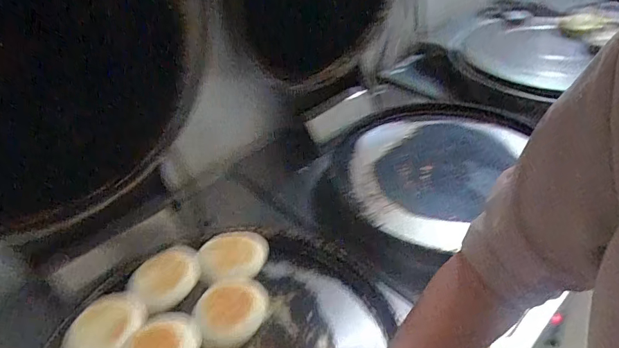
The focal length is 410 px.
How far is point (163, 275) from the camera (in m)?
0.73
